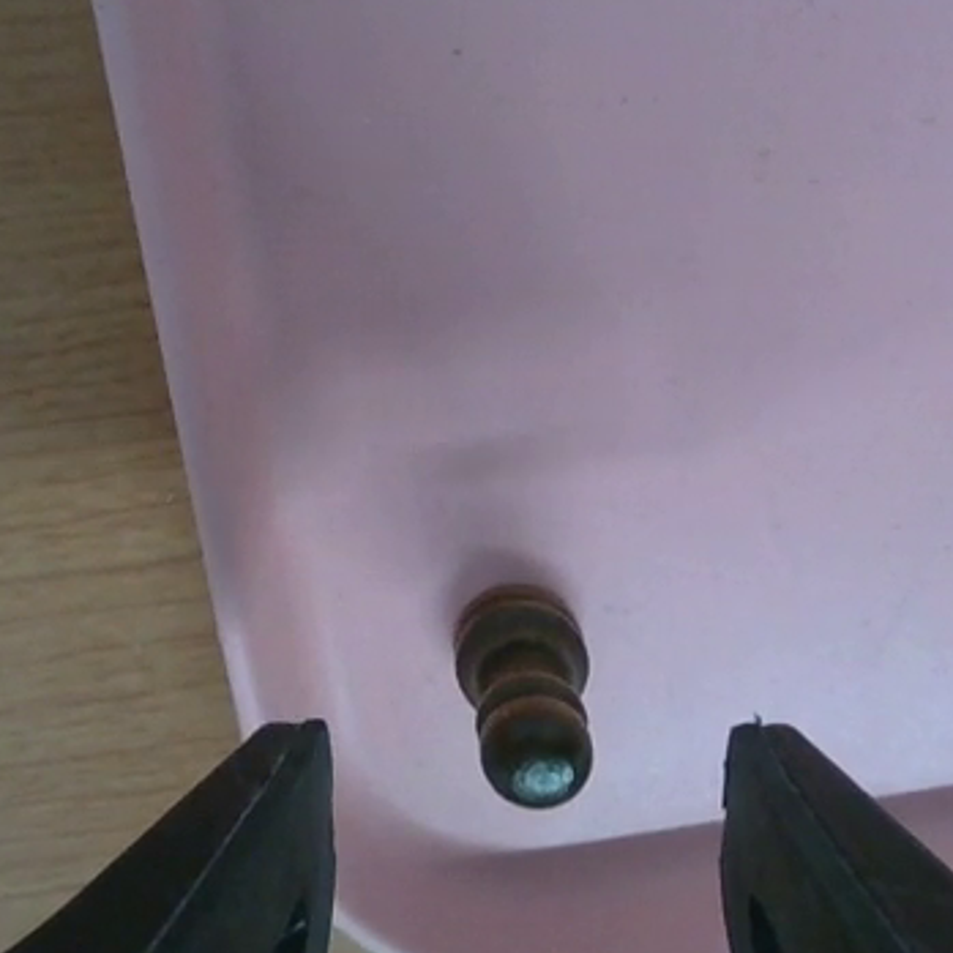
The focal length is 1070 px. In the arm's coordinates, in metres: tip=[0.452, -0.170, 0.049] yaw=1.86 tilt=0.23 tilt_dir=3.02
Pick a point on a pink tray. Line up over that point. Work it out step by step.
Pink tray: pixel (798, 206)
Where the gripper would land: (525, 741)
Gap right in the image ≈ 0.032 m
Gap up in the image ≈ 0.050 m
Image right, in the arm's axes = (cos(yaw), sin(yaw)) = (cos(1.86), sin(1.86)) = (-0.285, 0.958)
Image up, in the arm's axes = (-sin(yaw), cos(yaw)) = (-0.958, -0.285)
Move = gap right · image right + gap up · image up = 0.032 · (-0.285, 0.958) + 0.050 · (-0.958, -0.285) = (-0.057, 0.016) m
Goal = tip + move = (0.452, -0.170) + (-0.057, 0.016) = (0.395, -0.154) m
Length of the move = √((-0.057)² + 0.016²) = 0.059 m
Already lined up (within 0.02 m)? 0.059 ≥ 0.02, so no
